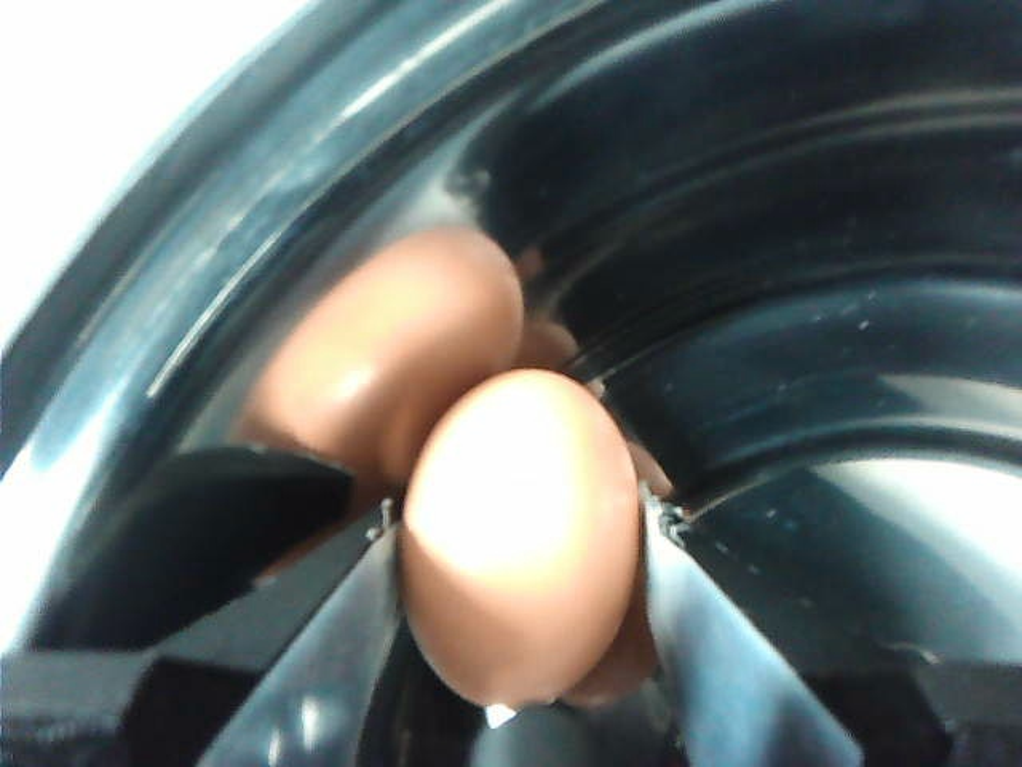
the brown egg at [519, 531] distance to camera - 4.1 inches
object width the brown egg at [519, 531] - 1.5 inches
